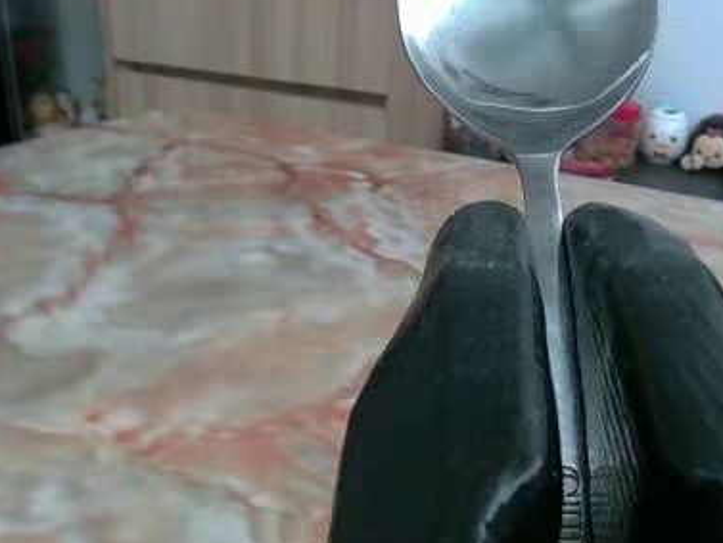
nearer of the spot at pixel (365, 428) and the spot at pixel (75, 428): the spot at pixel (365, 428)
distance from camera to the spot at pixel (250, 409): 40 centimetres
more distant: the spot at pixel (591, 501) or the spot at pixel (491, 210): the spot at pixel (491, 210)
3D distance between the spot at pixel (606, 453) and the spot at pixel (286, 520): 27 centimetres
